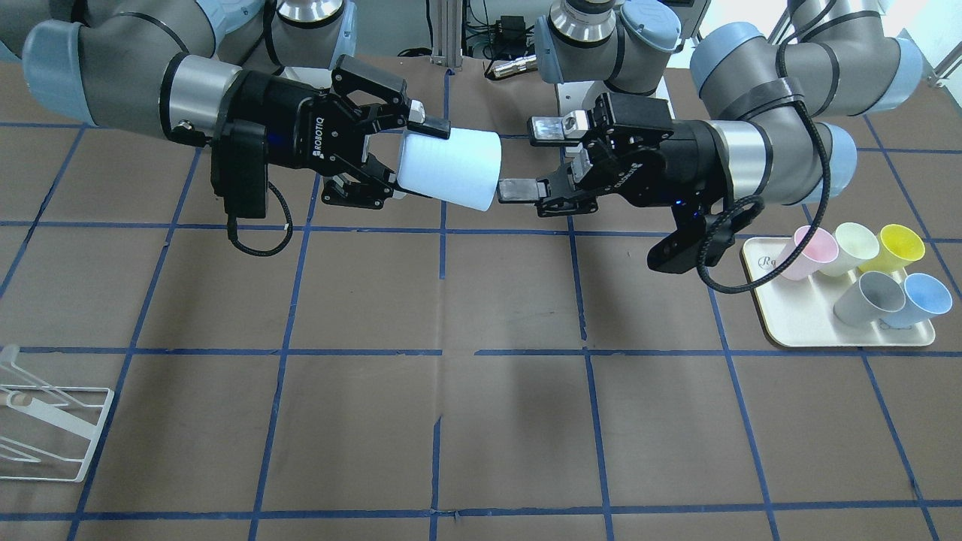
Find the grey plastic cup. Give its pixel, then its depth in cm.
(872, 293), 88.6 cm
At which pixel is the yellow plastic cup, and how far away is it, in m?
(899, 246), 0.937 m
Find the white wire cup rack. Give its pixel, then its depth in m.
(80, 412), 0.772 m
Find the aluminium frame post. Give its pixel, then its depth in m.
(447, 15), 1.094 m
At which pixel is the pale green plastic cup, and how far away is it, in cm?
(855, 244), 93.0 cm
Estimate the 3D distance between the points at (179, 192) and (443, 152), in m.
0.761
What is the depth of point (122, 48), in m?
0.407
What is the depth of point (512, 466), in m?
0.768
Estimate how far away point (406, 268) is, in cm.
93.1
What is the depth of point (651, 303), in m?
0.913
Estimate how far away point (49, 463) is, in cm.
73.9
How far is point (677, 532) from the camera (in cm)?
73.7
